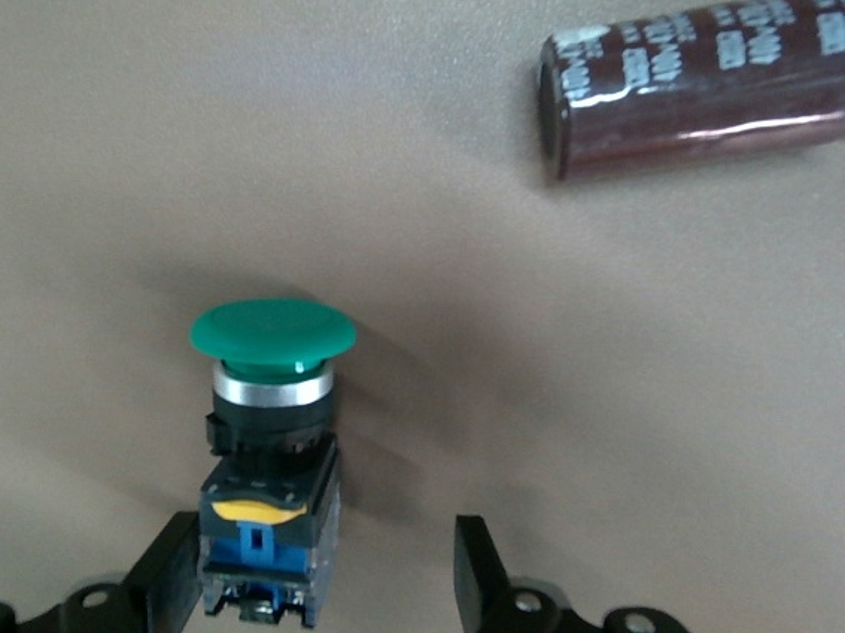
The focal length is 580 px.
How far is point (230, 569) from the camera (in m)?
0.139
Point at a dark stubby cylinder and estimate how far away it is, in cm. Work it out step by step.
Position in the image: (736, 76)
Opposite edges: (685, 13), (707, 158)
Span in pixels = sqrt((707 - 685)^2 + (158 - 13)^2) = 147 px
True span ≈ 2.7 cm
Depth = focal length * true span / span in pixels = 580 * 2.7 / 147 = 10.7 cm
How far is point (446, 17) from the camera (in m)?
0.132
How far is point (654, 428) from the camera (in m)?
0.153
